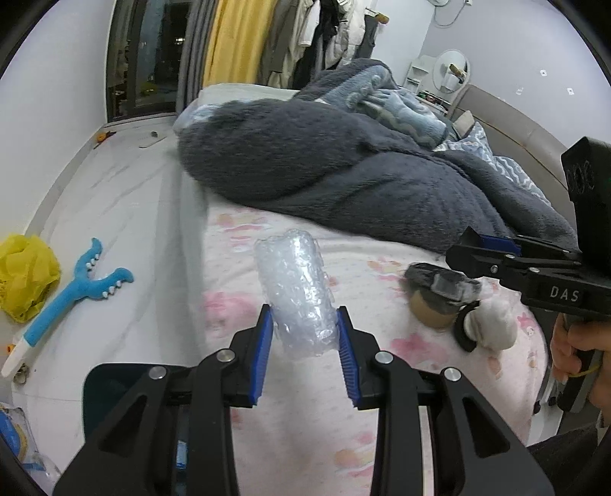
Input: The dark grey fleece blanket at pixel [325, 164] further away than the surface at [317, 282]? Write 1 for yes and 0 for no.
Output: 1
Input: At which pixel can you see a pink floral bed sheet, and how far away, in centimeters?
Output: [318, 407], 13.2 cm
